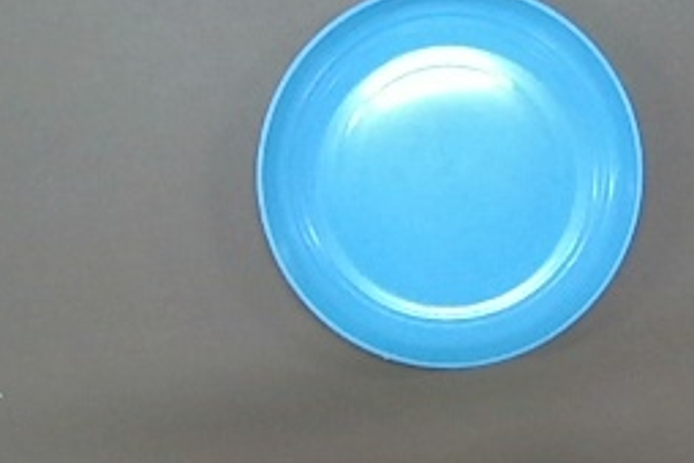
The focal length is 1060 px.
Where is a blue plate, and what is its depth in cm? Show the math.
Location: (447, 175)
Opposite edges: (257, 175), (643, 175)
Size in pixels = 643 - 257 = 386 px
Physical size ≈ 20.0 cm
Depth = focal length · physical size / size in pixels = 1060 · 20.0 / 386 = 54.9 cm
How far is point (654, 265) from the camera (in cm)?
57.7
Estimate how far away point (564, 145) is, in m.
0.56
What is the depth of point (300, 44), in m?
0.55
